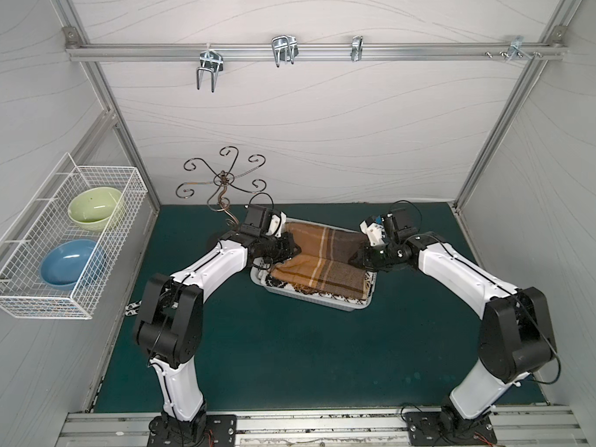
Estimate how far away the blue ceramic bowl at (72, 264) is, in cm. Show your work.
True size ≈ 13.5 cm
Opposite edges: (40, 264), (105, 264)
Size in pixels = 105 - 40 = 65 px
Focal length ≈ 320 px
Depth = focal length × true size / size in pixels = 320 × 13.5 / 65 = 66.5 cm
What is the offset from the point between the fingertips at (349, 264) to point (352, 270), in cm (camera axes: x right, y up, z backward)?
0.1, -1.2, 4.4
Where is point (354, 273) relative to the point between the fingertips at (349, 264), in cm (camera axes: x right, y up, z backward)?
0.4, -2.0, 5.7
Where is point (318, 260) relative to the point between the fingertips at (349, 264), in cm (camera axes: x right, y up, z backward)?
-8.9, 1.2, 2.5
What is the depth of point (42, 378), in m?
0.694
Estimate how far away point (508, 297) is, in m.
0.496
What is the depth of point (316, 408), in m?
0.786
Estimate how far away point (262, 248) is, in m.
0.726
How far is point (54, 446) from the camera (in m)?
0.734
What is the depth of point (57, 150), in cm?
75.3
